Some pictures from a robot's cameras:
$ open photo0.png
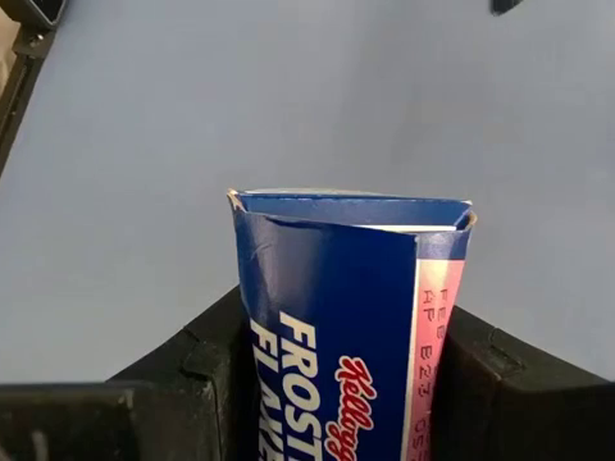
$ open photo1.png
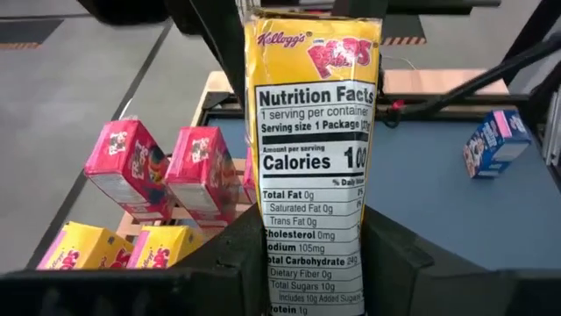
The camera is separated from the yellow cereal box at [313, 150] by 7.8 centimeters.
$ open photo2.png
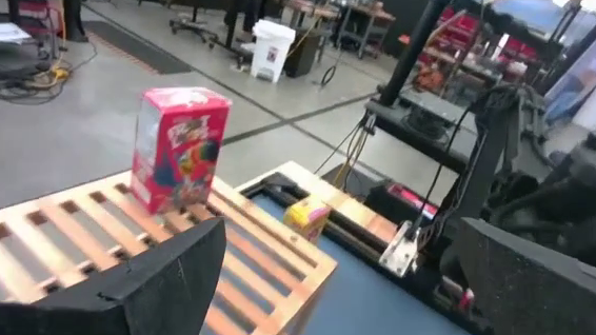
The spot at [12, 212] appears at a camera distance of 30.7 centimeters.
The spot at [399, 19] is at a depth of 565.5 centimeters.
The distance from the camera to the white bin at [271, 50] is 392.3 centimeters.
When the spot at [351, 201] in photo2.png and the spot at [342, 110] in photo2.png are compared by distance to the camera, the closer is the spot at [351, 201] in photo2.png.
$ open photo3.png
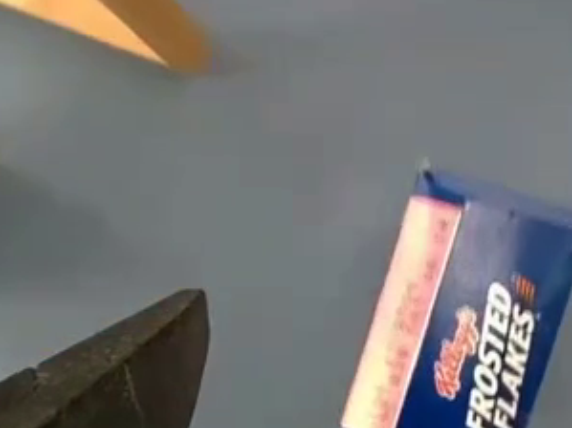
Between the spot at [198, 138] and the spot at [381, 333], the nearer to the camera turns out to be the spot at [381, 333].
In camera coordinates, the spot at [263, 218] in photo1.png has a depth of 8.4 centimeters.
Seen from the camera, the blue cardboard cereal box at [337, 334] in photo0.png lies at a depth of 7.2 centimeters.
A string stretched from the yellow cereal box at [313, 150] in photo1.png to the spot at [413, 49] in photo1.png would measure 235.8 centimeters.
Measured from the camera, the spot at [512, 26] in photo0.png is 34.9 centimeters away.
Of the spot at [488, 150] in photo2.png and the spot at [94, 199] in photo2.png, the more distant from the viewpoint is the spot at [488, 150] in photo2.png.
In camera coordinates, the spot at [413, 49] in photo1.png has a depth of 207.7 centimeters.
